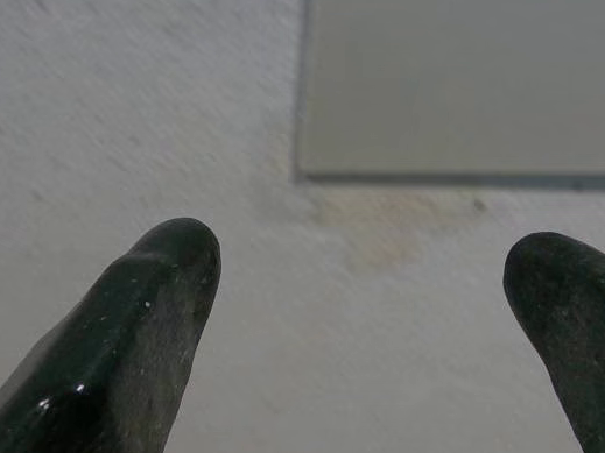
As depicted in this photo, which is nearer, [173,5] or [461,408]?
[173,5]

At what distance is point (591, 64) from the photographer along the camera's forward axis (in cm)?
18.9

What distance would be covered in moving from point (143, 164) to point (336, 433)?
0.645 feet

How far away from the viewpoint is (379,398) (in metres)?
0.280

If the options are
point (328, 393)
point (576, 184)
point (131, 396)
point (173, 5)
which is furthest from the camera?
point (328, 393)

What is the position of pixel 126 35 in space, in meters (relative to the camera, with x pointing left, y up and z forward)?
(0.064, 0.070, 0.173)

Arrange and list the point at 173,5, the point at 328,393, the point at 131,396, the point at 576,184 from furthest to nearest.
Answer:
the point at 328,393 > the point at 576,184 > the point at 173,5 > the point at 131,396

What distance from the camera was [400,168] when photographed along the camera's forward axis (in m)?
0.206

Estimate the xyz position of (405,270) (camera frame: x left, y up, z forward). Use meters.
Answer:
(-0.051, -0.022, 0.235)

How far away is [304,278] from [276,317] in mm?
26

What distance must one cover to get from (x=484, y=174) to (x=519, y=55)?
0.053 metres

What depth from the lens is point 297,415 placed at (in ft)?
0.916

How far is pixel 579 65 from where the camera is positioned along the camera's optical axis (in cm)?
18.9

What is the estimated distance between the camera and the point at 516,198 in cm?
21.9

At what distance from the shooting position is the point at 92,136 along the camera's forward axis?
7.52 inches

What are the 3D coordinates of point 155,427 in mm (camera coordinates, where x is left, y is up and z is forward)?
(22, -31, 75)

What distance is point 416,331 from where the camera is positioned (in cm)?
25.6

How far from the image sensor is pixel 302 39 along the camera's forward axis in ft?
0.580

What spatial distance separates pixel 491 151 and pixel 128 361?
0.604ft

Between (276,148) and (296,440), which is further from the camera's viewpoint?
(296,440)

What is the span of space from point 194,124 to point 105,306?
135mm

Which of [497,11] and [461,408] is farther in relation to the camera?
[461,408]

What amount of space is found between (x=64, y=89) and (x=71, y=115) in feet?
0.034
